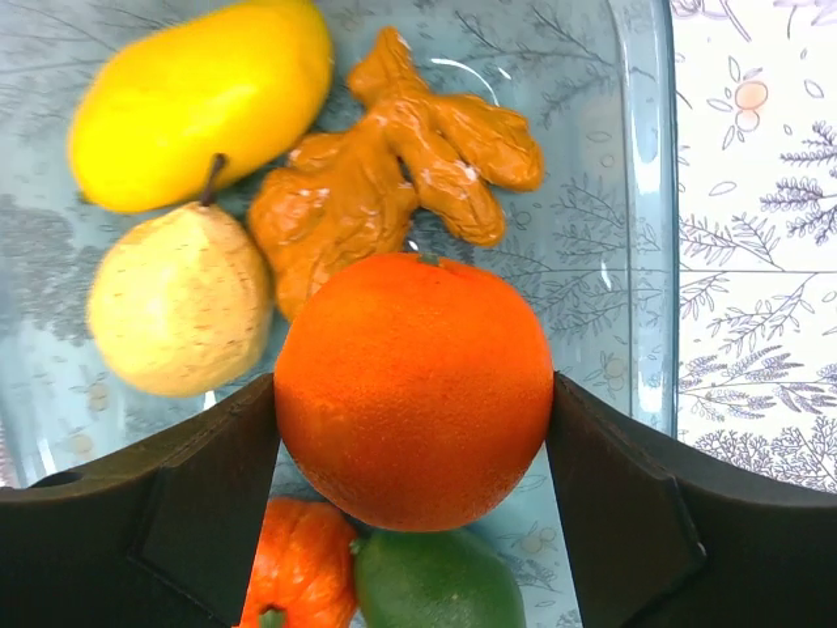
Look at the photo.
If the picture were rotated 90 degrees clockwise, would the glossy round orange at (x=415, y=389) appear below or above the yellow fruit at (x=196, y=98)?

below

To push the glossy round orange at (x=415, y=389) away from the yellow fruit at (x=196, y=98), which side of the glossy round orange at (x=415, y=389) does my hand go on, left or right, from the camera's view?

left

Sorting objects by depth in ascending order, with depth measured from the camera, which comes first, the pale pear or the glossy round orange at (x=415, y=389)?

the glossy round orange

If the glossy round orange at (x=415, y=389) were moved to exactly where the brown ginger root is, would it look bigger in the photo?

no

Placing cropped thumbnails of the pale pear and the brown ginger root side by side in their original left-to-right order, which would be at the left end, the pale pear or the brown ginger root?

the pale pear

